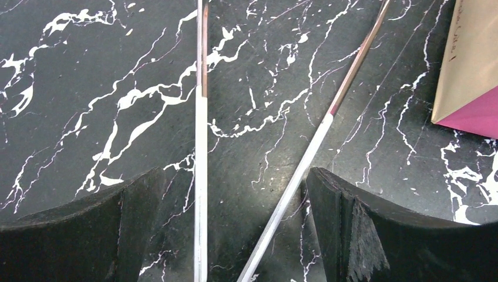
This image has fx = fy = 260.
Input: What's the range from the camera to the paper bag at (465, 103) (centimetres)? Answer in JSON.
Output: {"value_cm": 14.3}
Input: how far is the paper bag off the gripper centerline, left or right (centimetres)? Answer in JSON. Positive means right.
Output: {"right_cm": 13.2}
